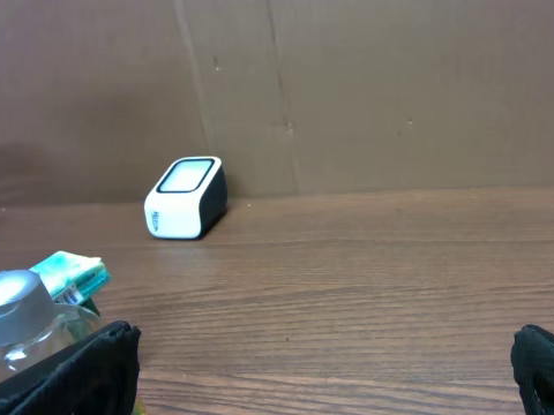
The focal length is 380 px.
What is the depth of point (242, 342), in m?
0.35
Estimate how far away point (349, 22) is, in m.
0.54
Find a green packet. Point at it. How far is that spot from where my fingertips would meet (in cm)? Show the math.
Where the fingertips would meet: pixel (334, 343), depth ≈ 9.5 cm
Green packet: pixel (75, 276), depth ≈ 28.2 cm
Ahead = object depth − fingertip depth = 28.2 − 9.5 = 18.7 cm
Right of the fingertips ≈ -19.6 cm
Down from the fingertips ≈ 1.8 cm
Straight-line distance = √(ahead² + right² + down²) = √(18.7² + (-19.6)² + 1.8²) = 27.1 cm
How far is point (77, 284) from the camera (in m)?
0.28
